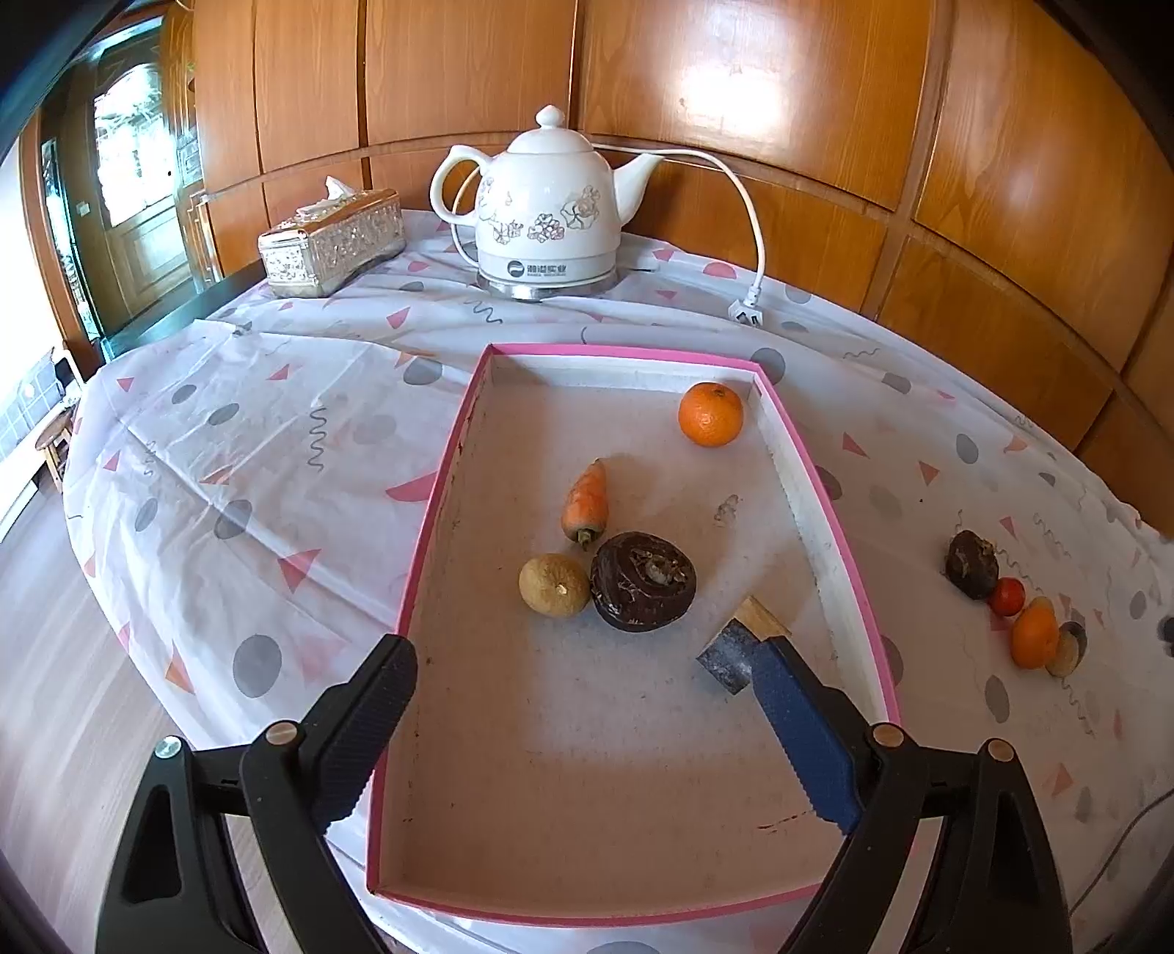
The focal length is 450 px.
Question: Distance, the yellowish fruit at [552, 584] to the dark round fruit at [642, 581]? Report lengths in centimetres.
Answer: 3.6 cm.

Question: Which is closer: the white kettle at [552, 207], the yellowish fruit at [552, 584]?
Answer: The yellowish fruit.

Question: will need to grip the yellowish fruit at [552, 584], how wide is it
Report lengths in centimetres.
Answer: 2.8 cm.

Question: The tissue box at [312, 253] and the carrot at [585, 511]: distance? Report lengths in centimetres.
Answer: 47.1 cm.

